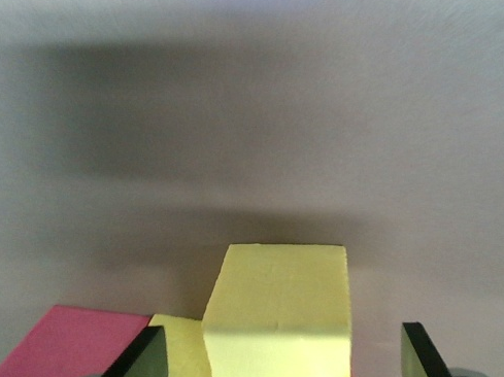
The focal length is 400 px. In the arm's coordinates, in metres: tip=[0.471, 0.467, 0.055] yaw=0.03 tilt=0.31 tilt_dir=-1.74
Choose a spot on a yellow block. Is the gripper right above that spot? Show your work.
Yellow block: at (280, 329)
Spot straight below the gripper: (285, 328)
Error right in the image ≈ -0.002 m
Error up in the image ≈ 0.004 m
Image right, in the arm's axes = (cos(yaw), sin(yaw)) = (cos(0.03), sin(0.03)) = (1.000, 0.030)
Image up, in the arm's axes = (-sin(yaw), cos(yaw)) = (-0.030, 1.000)
Move = error right × image right + error up × image up = -0.002 × (1.000, 0.030) + 0.004 × (-0.030, 1.000) = (-0.002, 0.004) m
Target = tip + move = (0.471, 0.467) + (-0.002, 0.004) = (0.469, 0.471) m
Length of the move = √((-0.002)² + 0.004²) = 0.004 m
Lined up (within 0.02 m)? 0.004 < 0.02, so yes
